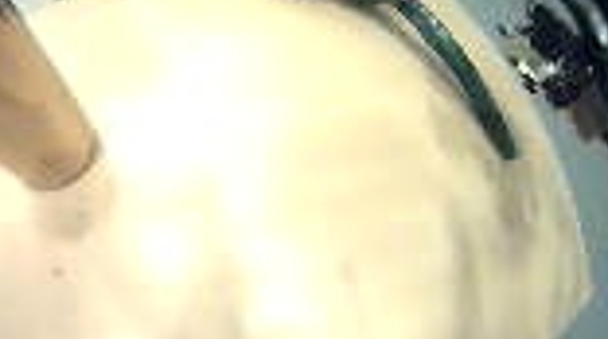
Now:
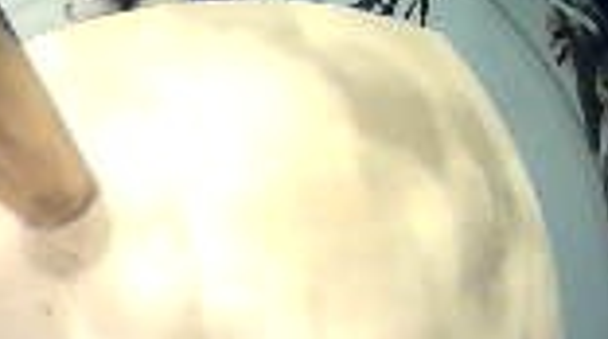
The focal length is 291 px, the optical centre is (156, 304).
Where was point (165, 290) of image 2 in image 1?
[180, 239]
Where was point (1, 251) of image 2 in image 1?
[9, 215]
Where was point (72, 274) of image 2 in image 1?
[81, 234]
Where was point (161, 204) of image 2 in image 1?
[169, 153]
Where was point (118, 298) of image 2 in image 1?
[132, 252]
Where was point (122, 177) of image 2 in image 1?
[127, 131]
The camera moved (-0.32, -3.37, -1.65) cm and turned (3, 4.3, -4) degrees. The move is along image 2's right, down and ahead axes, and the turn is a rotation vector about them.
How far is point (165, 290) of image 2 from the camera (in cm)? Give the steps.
In image 1: (180, 239)
Lens distortion: small
With the camera's turn undone = (180, 239) rotated by (-3, -4.3, 4) degrees = (162, 256)
Parallax in y = 256 - 290 = -34 px
Pixels from centre = 256 - 304 = -48 px
Depth = (focal length · move down - pixels from centre · move ahead) / parallax = (291 · (-3.37) - (-48) · (-1.65)) / (-34) = (-980.67 - 79.2) / (-34) = -1059.87 / (-34) = 31.2 cm
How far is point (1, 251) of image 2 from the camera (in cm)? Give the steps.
In image 1: (9, 215)
Lens distortion: too large to triangulate
Depth by eye ≈ 32.5 cm
